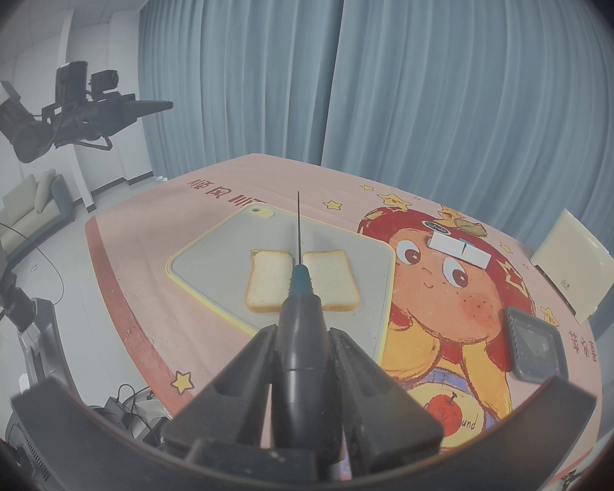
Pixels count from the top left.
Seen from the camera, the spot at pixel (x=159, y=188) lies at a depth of 36.2 cm.
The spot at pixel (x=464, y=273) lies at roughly 23.3 cm from the camera.
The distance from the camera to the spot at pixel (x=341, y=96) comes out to 75.4 cm.
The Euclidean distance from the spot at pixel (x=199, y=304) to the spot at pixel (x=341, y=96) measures 105.1 cm.
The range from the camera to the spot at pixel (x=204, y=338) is 14.0 cm.
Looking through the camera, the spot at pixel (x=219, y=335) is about 14.6 cm away.
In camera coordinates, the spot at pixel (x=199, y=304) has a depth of 16.5 cm.
